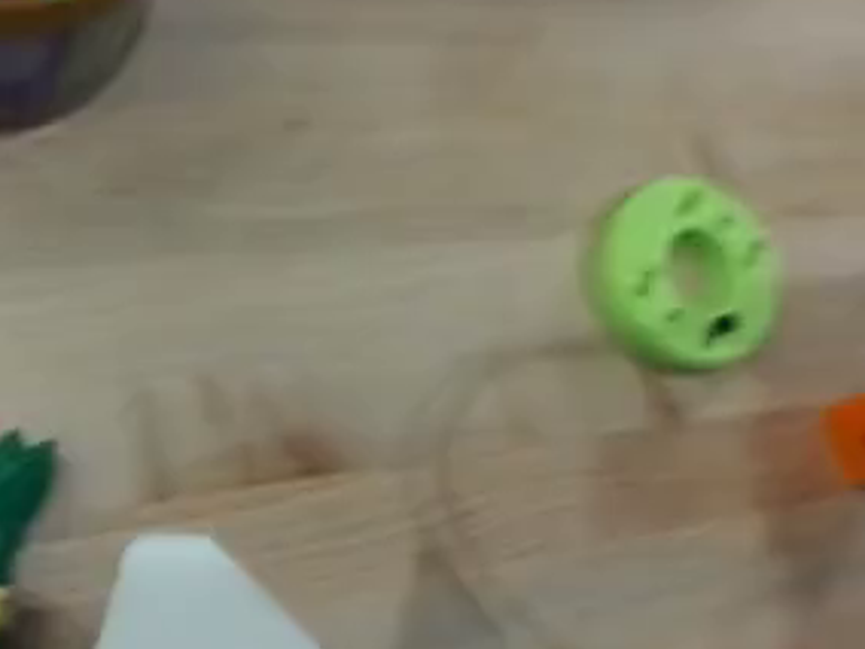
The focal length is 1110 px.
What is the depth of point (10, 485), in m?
0.363
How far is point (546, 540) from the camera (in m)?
0.460
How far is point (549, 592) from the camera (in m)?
0.455
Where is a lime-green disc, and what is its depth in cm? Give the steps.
Pixel: (683, 263)
Opposite edges: (682, 178), (682, 367)
Size in the image = 367 - 178 = 189 px
Actual size ≈ 8.9 cm
Depth = focal length × actual size / size in the image = 1110 × 8.9 / 189 = 52.3 cm
